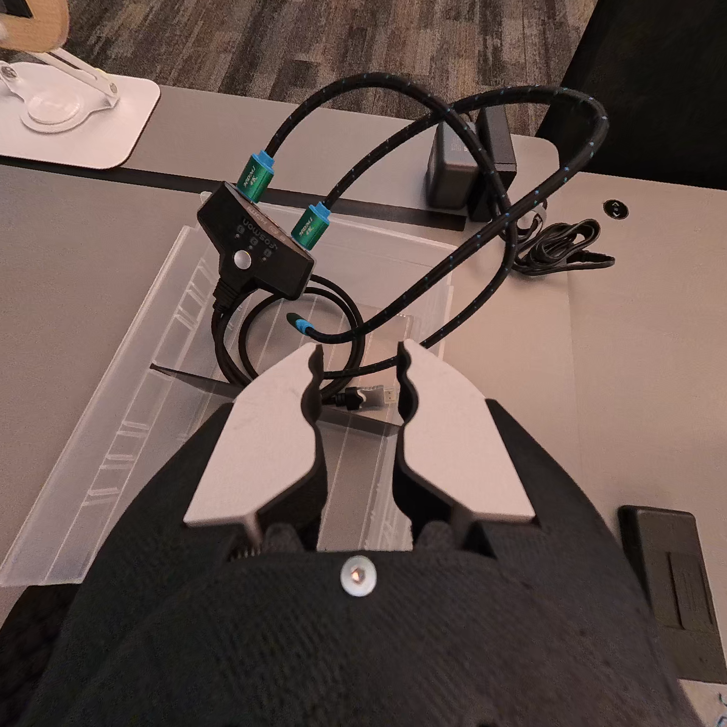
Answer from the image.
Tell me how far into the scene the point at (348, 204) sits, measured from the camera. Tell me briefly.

Depth: 37.8 cm.

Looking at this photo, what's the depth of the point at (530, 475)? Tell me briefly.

7.1 cm.

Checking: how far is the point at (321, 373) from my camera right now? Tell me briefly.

12.2 cm or so.

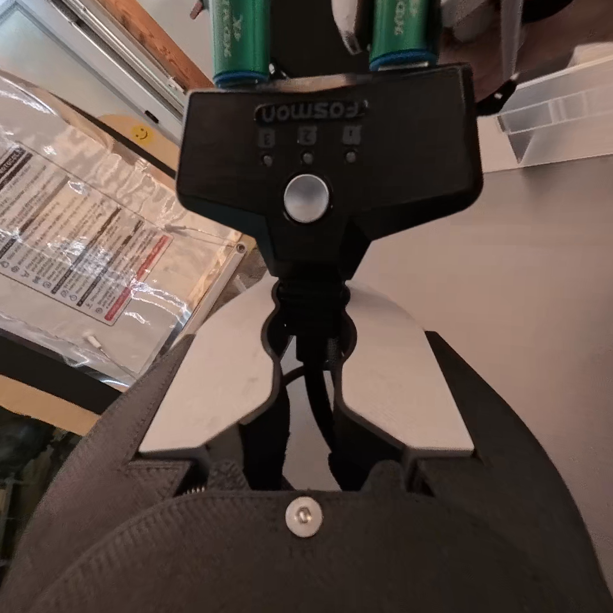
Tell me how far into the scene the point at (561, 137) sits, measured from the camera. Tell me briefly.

Depth: 29.3 cm.

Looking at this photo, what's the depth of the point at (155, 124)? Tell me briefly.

357.3 cm.

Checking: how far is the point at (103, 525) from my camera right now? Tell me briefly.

5.3 cm or so.

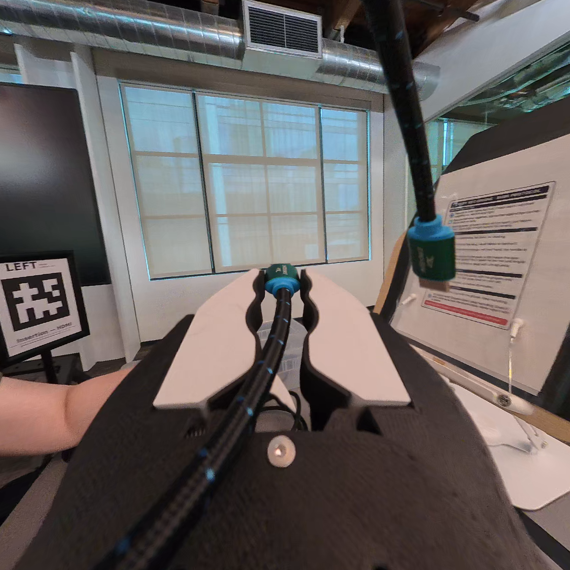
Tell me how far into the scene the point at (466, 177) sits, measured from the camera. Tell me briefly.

Depth: 37.3 cm.

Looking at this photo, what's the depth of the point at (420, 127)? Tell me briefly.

8.0 cm.

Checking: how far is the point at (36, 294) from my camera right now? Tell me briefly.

72.9 cm or so.

